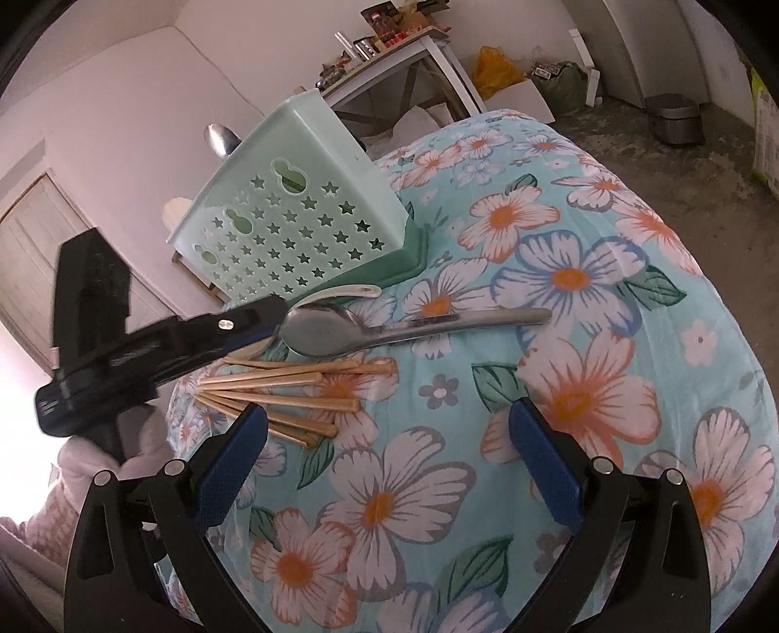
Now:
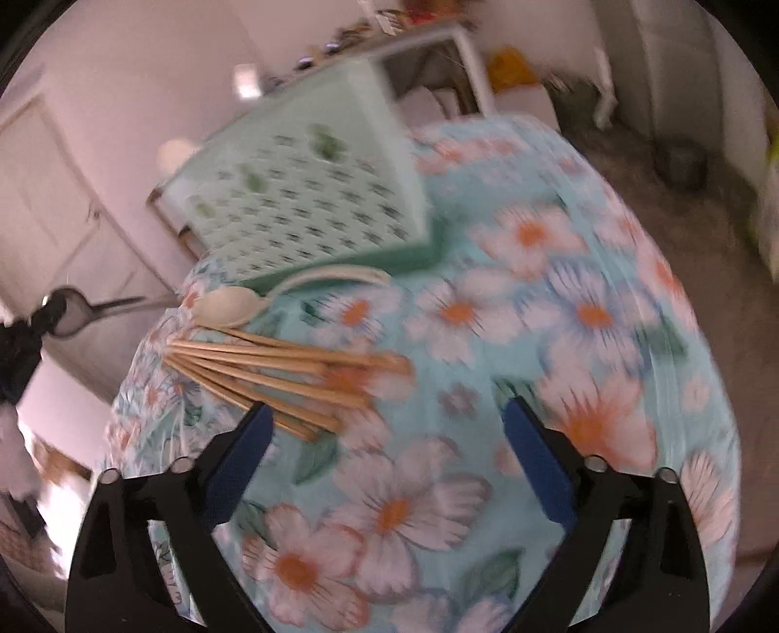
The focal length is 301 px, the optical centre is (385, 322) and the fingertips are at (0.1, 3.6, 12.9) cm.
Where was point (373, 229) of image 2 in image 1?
[352, 246]
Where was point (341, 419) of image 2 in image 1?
[336, 423]
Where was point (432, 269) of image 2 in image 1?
[420, 275]
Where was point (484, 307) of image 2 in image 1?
[460, 297]
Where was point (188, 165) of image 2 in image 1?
[186, 219]
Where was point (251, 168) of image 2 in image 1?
[238, 212]
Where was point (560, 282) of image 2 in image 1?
[533, 255]
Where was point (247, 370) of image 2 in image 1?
[260, 393]
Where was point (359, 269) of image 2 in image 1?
[350, 286]
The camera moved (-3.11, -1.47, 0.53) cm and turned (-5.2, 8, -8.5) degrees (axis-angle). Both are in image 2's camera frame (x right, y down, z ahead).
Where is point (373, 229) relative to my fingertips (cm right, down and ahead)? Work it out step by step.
Same point in image 1: (352, 246)
Lens distortion: small
Corrected for the turn = (352, 246) rotated by (5.2, -8, 8.5) degrees = (322, 207)
Disparity in x = 322 - 373 = -51 px
Pixels from centre = 322 - 385 = -63 px
Depth = (focal length * move right - pixels from centre * move ahead) / disparity = (301 * (-3.11) - (-63) * 0.53) / (-51) = (-936.11 - (-33.39)) / (-51) = -902.72 / (-51) = 17.7 cm
Right of the camera ~ -0.8 cm
Down from the camera ~ -5.7 cm
From the fingertips = (right, down, depth) - fingertips = (-0.8, -5.7, 17.7) - (0.1, 3.6, 12.9) = (-0.9, -9.3, 4.8) cm
Between the fingers? no
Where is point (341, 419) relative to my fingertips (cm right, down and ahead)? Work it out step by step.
Same point in image 1: (336, 423)
Lens distortion: small
Corrected for the turn = (336, 423) rotated by (5.2, -8, 8.5) degrees = (281, 385)
Disparity in x = 281 - 341 = -60 px
Pixels from centre = 281 - 385 = -104 px
Depth = (focal length * move right - pixels from centre * move ahead) / disparity = (301 * (-3.11) - (-104) * 0.53) / (-60) = (-936.11 - (-55.12)) / (-60) = -880.99 / (-60) = 14.7 cm
Right of the camera ~ -2.3 cm
Down from the camera ~ 5.0 cm
From the fingertips = (right, down, depth) - fingertips = (-2.3, 5.0, 14.7) - (0.1, 3.6, 12.9) = (-2.4, 1.4, 1.8) cm
Between the fingers? maybe
